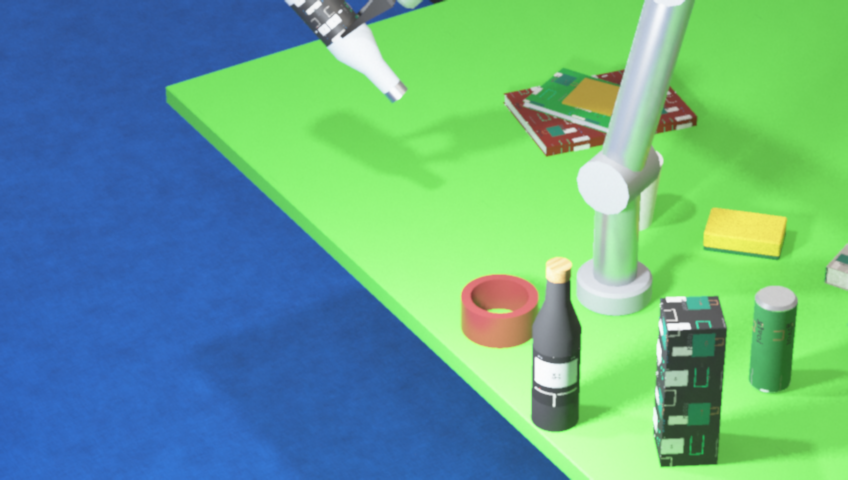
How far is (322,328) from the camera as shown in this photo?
4.862 metres

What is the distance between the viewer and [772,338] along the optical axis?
3.238m

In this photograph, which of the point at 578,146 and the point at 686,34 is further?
the point at 686,34

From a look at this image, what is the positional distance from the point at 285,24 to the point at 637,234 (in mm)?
2543

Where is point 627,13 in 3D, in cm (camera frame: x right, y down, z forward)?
(32.1, -35.7, 411.5)

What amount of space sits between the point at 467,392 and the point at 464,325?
4.327 ft

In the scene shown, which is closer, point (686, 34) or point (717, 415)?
point (717, 415)

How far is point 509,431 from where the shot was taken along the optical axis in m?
4.601

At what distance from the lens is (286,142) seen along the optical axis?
379.8 cm

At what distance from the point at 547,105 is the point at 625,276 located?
1.593ft

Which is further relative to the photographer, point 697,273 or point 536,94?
point 536,94

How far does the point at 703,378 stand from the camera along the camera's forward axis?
3096mm

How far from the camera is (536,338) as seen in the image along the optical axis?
10.382 feet

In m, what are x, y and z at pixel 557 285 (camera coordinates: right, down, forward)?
(0.160, 0.054, 3.122)

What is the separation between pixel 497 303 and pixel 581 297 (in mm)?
111

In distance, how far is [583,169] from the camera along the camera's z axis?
3.339 metres

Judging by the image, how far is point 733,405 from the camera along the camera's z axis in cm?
327.0
